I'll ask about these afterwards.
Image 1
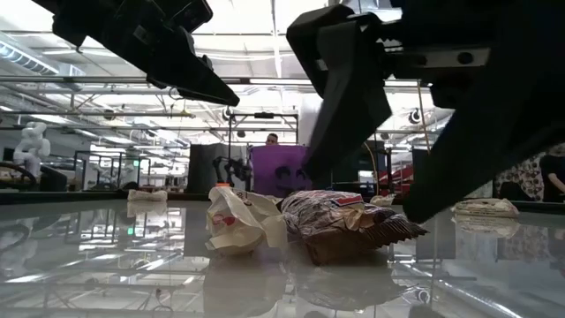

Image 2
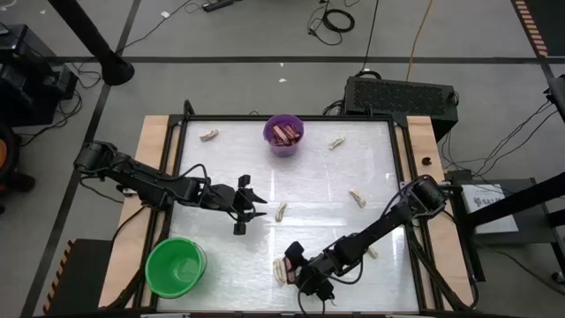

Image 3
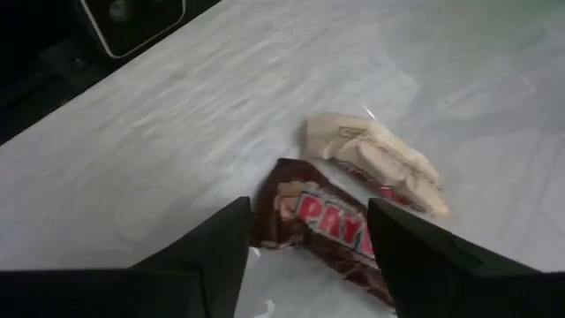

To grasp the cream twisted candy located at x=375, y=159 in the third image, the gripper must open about 1.0 inches.
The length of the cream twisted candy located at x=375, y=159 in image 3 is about 2.9 inches.
